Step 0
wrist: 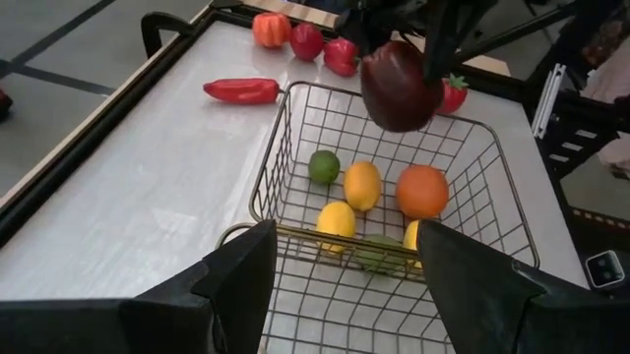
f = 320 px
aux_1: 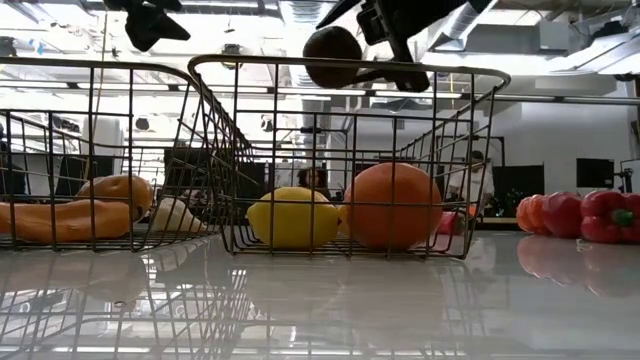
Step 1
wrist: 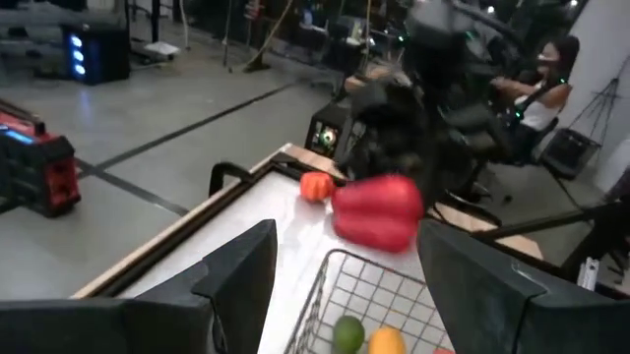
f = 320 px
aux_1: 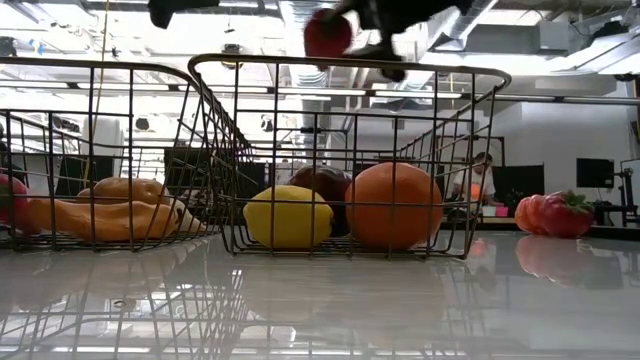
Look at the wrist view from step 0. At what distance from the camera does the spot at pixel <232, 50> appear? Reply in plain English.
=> The depth of the spot at pixel <232, 50> is 25.6 in.
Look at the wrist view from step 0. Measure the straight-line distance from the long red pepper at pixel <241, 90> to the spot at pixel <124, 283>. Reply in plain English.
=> The segment joining the long red pepper at pixel <241, 90> and the spot at pixel <124, 283> has a length of 13.2 in.
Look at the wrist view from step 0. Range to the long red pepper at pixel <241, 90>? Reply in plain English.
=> The scene depth at the long red pepper at pixel <241, 90> is 21.0 in.
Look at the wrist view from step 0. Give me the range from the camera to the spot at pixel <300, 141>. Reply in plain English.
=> The estimated depth of the spot at pixel <300, 141> from the camera is 20.6 in.
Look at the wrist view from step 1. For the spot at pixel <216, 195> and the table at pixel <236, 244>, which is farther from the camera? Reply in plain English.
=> Of the spot at pixel <216, 195> and the table at pixel <236, 244>, the more remote from the camera is the spot at pixel <216, 195>.
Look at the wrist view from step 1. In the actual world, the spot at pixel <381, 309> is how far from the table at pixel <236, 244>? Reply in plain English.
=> Measured point to point, the spot at pixel <381, 309> and the table at pixel <236, 244> are 20.3 in apart.
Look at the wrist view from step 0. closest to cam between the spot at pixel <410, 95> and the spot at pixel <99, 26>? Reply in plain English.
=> Of the spot at pixel <410, 95> and the spot at pixel <99, 26>, the lower depth value goes to the spot at pixel <410, 95>.
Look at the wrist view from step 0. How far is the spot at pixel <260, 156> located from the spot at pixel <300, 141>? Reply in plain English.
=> The Euclidean distance from the spot at pixel <260, 156> to the spot at pixel <300, 141> measures 3.0 in.
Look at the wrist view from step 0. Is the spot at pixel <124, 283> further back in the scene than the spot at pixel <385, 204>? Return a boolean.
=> false
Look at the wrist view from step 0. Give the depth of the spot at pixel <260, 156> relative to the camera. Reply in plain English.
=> By my estimate, the spot at pixel <260, 156> is 19.2 in from the camera.
